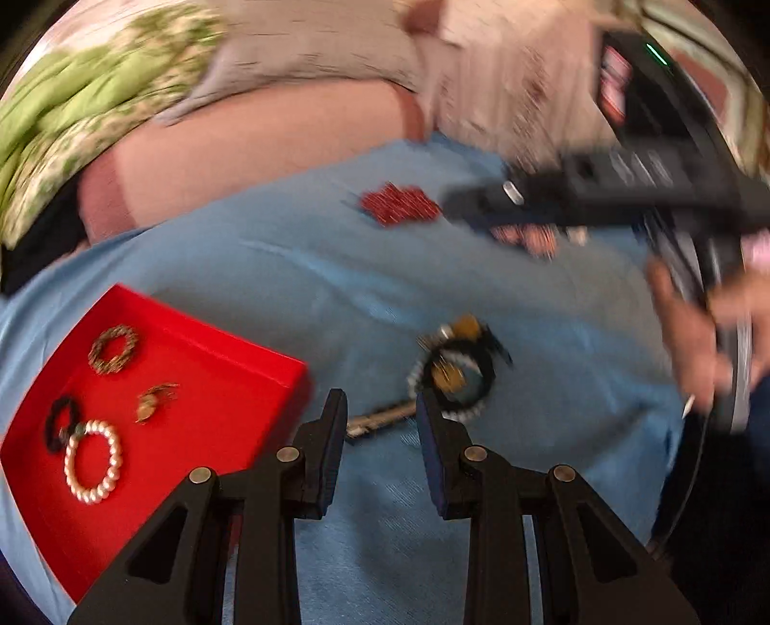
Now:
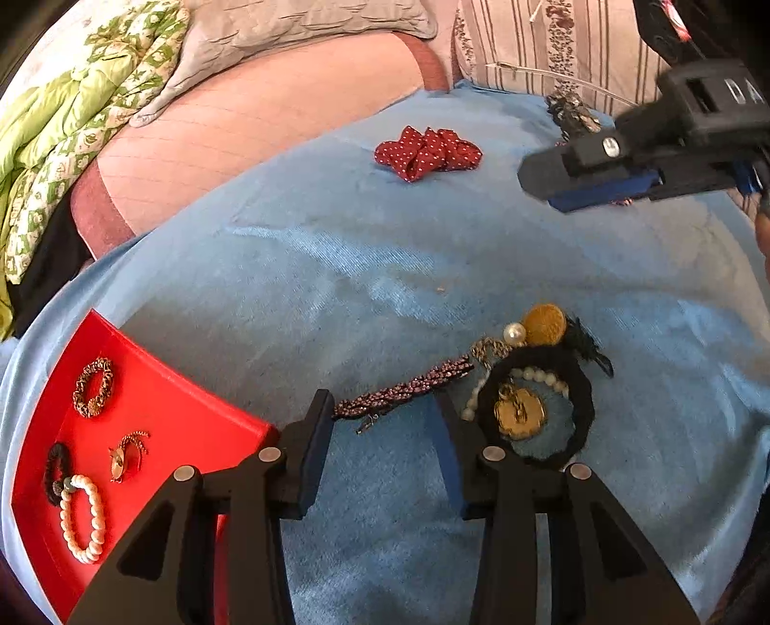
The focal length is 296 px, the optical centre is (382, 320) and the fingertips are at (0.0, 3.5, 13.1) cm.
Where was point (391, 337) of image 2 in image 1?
[368, 333]
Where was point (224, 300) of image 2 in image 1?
[241, 294]
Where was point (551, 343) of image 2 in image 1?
[470, 339]
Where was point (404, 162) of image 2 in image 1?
[383, 212]
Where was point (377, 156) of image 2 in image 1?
[362, 203]
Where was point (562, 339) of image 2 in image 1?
[477, 337]
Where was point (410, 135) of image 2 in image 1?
[389, 189]
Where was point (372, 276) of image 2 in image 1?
[355, 290]
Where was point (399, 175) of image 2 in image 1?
[379, 221]
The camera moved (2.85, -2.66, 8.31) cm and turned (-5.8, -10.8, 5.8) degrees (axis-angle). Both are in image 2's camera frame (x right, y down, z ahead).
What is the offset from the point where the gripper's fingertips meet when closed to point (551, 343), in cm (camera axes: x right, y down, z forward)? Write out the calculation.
Match in image 1: (470, 339)
Lens distortion: noticeable, but triangulation still works here
Corrected for the turn = (470, 339) rotated by (5.8, 10.8, -5.8) degrees = (535, 297)
Shift in y = 297 − 343 = -46 px
Pixels from centre = 297 − 320 = -23 px
Depth = (focal length × move down − pixels from centre × move ahead) ÷ shift = (296 × (-2.66) − (-23) × 8.31) ÷ (-46) = (-787.36 − (-191.13)) ÷ (-46) = -596.23 ÷ (-46) = 13.0 cm
Right of the camera ≈ 8.5 cm
Down from the camera ≈ 1.1 cm
Offset = (right, down, depth) − fingertips = (8.5, 1.1, 13.0) − (0.0, 3.5, 13.1) = (8.5, -2.4, -0.1) cm
Between the fingers? no
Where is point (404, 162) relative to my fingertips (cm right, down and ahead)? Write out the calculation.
Match in image 1: (383, 212)
Lens distortion: too large to triangulate
Depth ≈ 23.5 cm
Right of the camera ≈ 2.0 cm
Down from the camera ≈ -14.1 cm
Offset = (right, down, depth) − fingertips = (2.0, -14.1, 23.5) − (0.0, 3.5, 13.1) = (2.0, -17.6, 10.4) cm
Between the fingers? no
